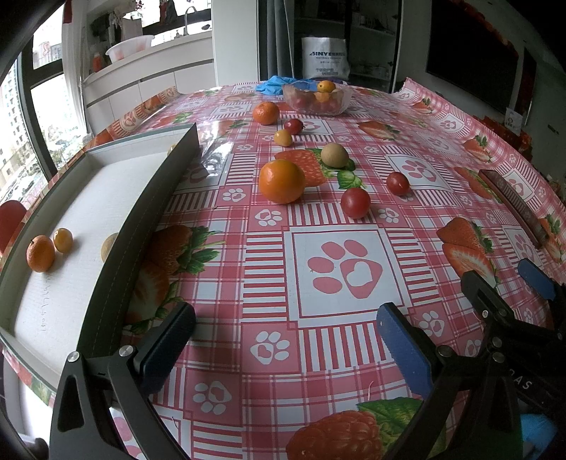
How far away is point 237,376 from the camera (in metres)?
0.093

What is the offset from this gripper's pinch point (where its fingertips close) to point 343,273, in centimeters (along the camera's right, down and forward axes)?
(3.7, -1.5, 0.3)

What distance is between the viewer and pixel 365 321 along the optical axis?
0.113 metres

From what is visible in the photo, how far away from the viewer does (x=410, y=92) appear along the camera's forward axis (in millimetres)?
509

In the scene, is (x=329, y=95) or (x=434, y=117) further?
(x=434, y=117)

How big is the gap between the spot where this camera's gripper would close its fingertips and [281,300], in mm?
9

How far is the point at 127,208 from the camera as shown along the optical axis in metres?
0.172

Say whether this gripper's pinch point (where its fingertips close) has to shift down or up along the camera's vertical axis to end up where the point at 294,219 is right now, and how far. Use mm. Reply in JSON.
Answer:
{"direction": "up", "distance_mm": 52}

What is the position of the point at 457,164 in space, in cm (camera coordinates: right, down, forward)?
(27.6, -12.5, 25.3)

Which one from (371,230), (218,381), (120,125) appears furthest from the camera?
(120,125)

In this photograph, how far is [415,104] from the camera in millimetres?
480

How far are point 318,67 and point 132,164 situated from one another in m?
1.363

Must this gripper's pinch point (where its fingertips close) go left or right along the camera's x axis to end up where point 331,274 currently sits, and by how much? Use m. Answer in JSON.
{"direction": "right", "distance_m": 0.029}

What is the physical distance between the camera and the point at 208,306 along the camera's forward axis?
11.9 centimetres

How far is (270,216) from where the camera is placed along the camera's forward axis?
16.6 cm

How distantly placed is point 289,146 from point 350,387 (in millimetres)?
246

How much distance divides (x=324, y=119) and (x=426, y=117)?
0.346 meters

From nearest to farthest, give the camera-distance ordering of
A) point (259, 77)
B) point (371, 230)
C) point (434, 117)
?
point (371, 230)
point (434, 117)
point (259, 77)

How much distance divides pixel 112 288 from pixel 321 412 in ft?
0.436

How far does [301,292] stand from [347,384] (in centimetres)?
5.9

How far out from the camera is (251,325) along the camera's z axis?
11.2 cm

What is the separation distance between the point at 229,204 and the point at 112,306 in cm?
12.0

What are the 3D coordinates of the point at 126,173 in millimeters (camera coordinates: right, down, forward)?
(-207, -90, 219)

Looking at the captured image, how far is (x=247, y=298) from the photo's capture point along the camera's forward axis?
0.123 m

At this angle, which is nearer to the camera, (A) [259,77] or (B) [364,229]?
(B) [364,229]

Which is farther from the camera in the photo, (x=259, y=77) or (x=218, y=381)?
(x=259, y=77)

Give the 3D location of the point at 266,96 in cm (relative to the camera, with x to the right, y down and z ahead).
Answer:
(-4.6, -34.8, 43.9)
